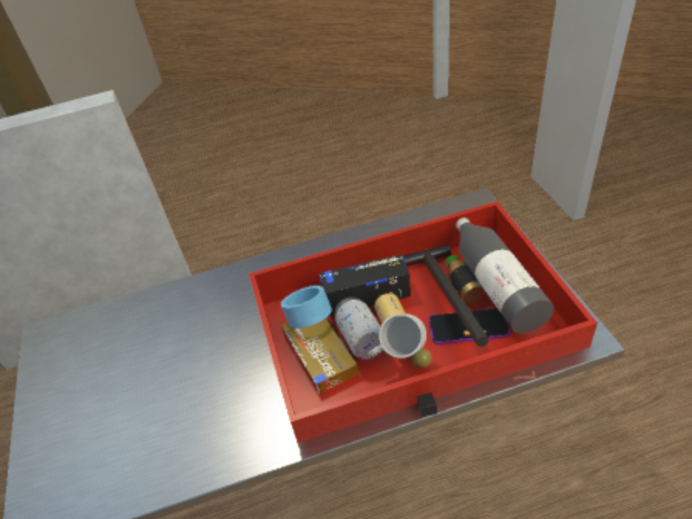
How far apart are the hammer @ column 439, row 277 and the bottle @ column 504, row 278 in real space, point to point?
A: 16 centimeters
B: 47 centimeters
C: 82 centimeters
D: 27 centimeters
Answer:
A
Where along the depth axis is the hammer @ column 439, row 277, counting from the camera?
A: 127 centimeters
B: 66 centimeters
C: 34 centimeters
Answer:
A
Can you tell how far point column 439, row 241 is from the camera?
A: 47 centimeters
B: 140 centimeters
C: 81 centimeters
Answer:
B
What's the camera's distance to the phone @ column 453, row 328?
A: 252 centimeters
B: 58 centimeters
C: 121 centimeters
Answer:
C
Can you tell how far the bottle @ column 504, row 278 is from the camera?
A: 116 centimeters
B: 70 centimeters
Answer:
A
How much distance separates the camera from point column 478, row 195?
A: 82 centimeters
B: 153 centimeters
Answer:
B
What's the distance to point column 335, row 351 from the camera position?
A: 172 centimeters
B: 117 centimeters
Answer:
B
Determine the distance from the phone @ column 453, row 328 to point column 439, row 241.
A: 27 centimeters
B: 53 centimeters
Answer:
A
